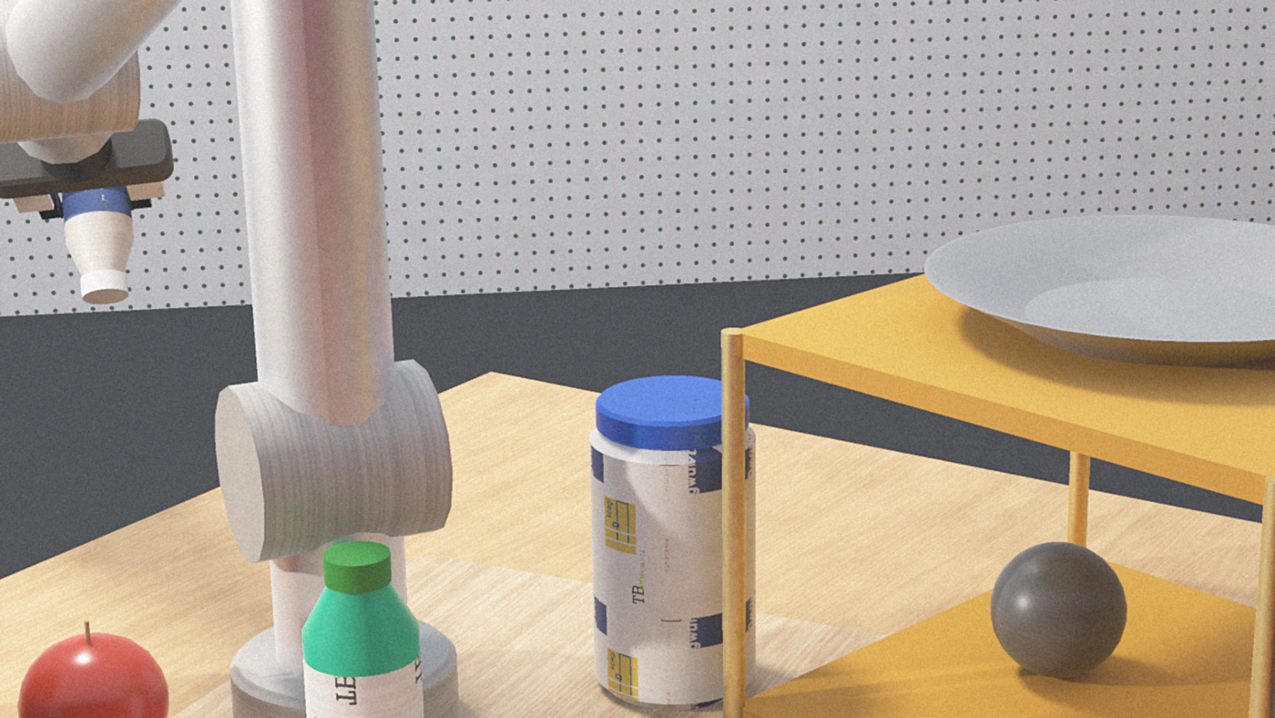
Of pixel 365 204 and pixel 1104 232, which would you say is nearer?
pixel 365 204

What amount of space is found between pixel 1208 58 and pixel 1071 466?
3467 millimetres

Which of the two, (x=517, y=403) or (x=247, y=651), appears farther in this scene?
(x=517, y=403)

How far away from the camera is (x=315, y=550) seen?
109.1cm

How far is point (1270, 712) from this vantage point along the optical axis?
35.42 inches

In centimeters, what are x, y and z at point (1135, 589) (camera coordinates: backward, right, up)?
(-125.9, 26.8, -12.4)

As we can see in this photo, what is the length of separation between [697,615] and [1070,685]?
18.7 cm

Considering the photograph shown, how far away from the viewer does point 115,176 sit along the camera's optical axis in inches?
57.77

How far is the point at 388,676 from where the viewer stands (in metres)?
1.033

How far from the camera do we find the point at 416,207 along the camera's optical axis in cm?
447.7

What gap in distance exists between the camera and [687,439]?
1.109 m

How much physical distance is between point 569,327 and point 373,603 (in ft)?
10.763

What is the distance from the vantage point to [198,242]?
4445mm

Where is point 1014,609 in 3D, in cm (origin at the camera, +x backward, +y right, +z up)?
(-113.0, 18.2, -12.1)

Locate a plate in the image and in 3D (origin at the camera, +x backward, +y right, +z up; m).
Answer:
[1123, 285], at (-1.124, 0.234, 0.035)

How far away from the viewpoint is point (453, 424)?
1582 mm

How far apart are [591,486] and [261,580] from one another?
267 millimetres

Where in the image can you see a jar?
(664,541)
